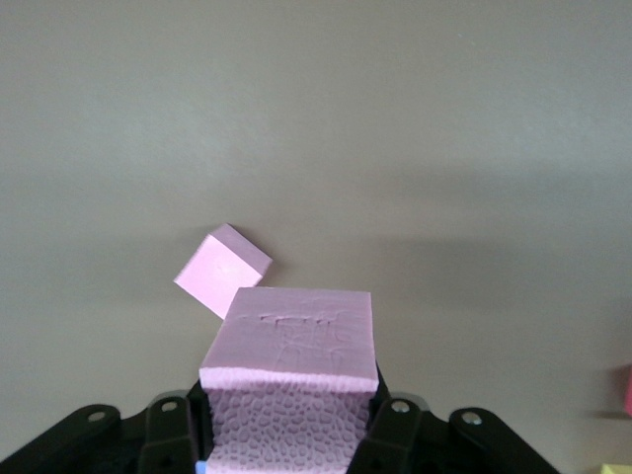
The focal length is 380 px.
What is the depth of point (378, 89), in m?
0.374
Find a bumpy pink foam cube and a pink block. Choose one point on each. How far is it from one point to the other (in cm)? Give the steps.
Bumpy pink foam cube: pixel (288, 370), depth ≈ 11.6 cm
Pink block: pixel (227, 264), depth ≈ 35.5 cm
Offset across the image ≈ 7.8 cm
Depth offset = 35.5 - 11.6 = 23.9 cm
Straight-line distance = √(offset across the image² + depth offset²) = √(7.8² + 23.9²) = 25.1 cm
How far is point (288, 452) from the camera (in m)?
0.119
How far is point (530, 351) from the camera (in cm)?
42.7
